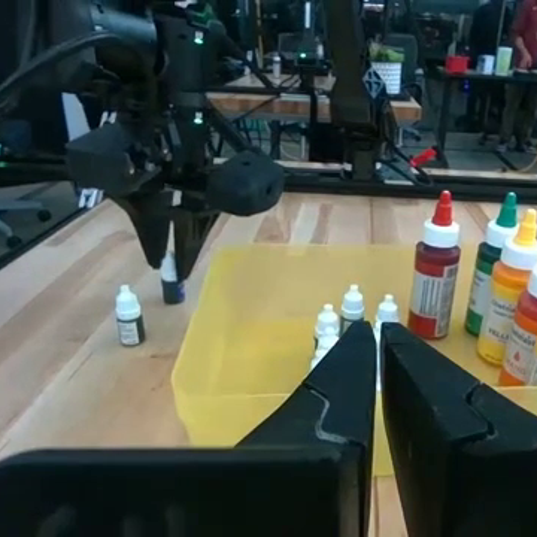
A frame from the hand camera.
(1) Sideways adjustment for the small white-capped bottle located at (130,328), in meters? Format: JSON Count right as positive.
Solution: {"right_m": -0.170}
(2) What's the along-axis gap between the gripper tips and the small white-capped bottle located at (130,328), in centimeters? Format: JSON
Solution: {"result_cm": 23.4}
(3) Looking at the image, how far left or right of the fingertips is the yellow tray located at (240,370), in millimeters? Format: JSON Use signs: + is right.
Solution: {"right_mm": -82}
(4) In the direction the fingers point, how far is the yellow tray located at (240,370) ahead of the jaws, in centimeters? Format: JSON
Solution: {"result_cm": 21.0}
